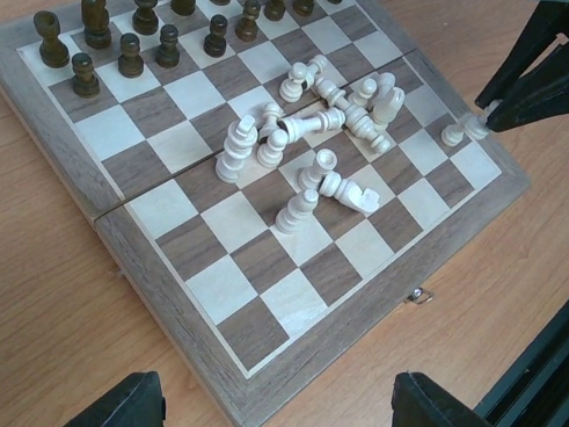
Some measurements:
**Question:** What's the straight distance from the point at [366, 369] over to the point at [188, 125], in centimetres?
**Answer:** I get 19.3 centimetres.

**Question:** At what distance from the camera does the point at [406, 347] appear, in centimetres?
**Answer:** Close to 30.0 centimetres.

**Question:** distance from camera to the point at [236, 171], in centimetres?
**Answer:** Depth: 27.2 centimetres.

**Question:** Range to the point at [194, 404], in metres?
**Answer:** Depth: 0.249 metres.

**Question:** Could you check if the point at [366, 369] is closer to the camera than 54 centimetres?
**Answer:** yes

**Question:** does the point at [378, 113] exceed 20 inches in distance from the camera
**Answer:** no

